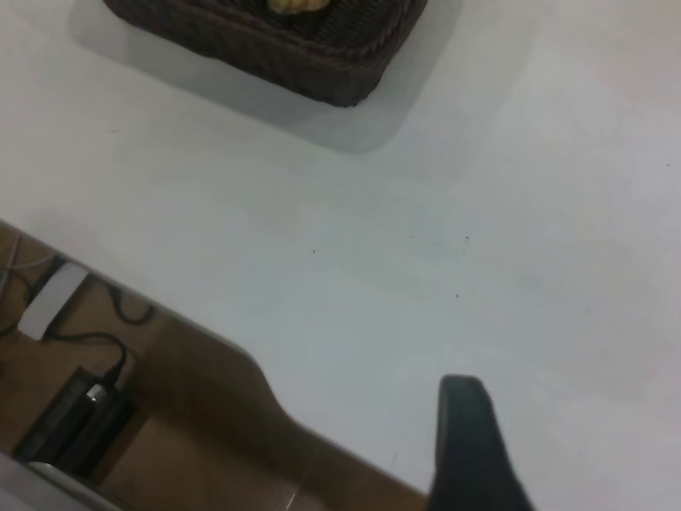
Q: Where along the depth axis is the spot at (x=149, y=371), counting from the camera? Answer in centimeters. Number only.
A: 130.6
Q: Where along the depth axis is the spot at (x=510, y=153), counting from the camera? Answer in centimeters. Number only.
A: 48.8
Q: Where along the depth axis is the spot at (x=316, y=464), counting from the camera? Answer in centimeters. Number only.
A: 121.6
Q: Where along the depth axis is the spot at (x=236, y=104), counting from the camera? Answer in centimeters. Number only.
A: 51.2
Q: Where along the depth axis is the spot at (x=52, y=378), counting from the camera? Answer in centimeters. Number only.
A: 131.1
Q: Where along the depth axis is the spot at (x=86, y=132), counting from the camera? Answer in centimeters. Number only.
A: 50.6
